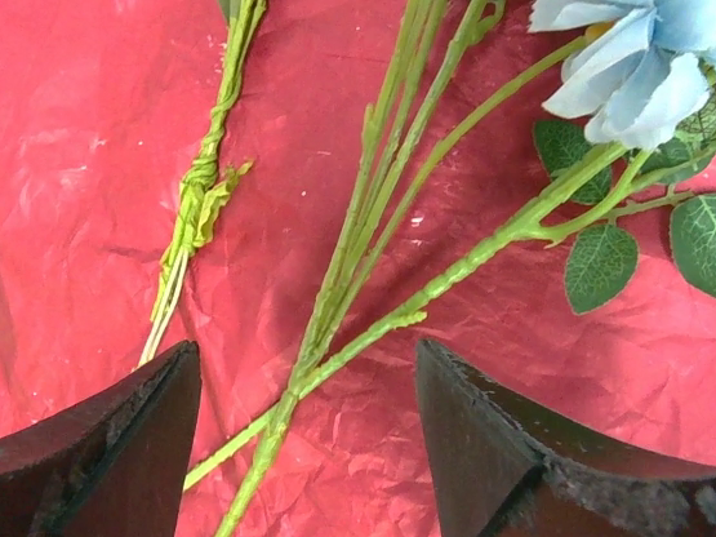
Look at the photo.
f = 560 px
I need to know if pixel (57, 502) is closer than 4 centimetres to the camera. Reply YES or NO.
NO
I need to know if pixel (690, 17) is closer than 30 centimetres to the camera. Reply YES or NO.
YES
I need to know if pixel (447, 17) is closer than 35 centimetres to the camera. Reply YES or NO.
YES
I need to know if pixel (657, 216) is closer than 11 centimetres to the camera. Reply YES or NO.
NO
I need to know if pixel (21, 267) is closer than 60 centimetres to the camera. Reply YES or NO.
YES
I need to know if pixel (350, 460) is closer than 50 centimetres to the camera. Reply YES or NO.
YES
